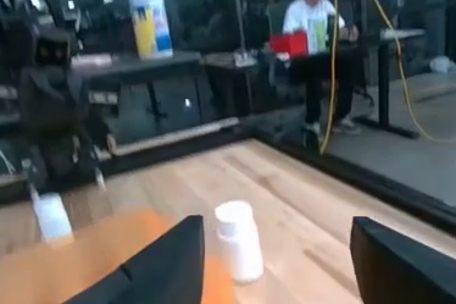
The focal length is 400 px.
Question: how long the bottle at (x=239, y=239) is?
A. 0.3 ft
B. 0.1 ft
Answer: A

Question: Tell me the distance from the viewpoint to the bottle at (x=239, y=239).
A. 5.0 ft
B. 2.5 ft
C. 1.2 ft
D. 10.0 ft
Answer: C

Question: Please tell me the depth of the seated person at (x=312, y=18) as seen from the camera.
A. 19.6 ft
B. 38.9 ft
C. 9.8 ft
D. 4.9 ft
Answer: C

